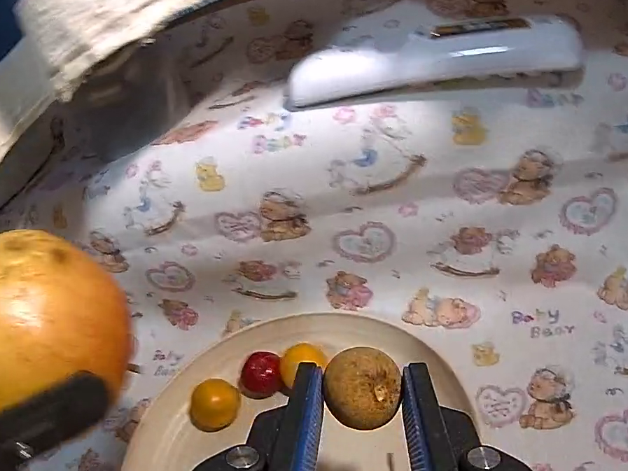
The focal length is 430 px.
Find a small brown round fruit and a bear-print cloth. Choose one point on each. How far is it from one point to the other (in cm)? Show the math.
Small brown round fruit: pixel (360, 378), depth: about 11.2 cm
Bear-print cloth: pixel (593, 238), depth: about 23.0 cm
Offset in the image plane: about 14.5 cm
Depth offset = 23.0 - 11.2 = 11.8 cm
Straight-line distance = sqrt(offset in the image plane^2 + depth offset^2) = sqrt(14.5^2 + 11.8^2) = 18.7 cm
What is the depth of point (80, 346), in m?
0.114
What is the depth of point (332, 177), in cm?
20.6
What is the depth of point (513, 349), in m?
0.232
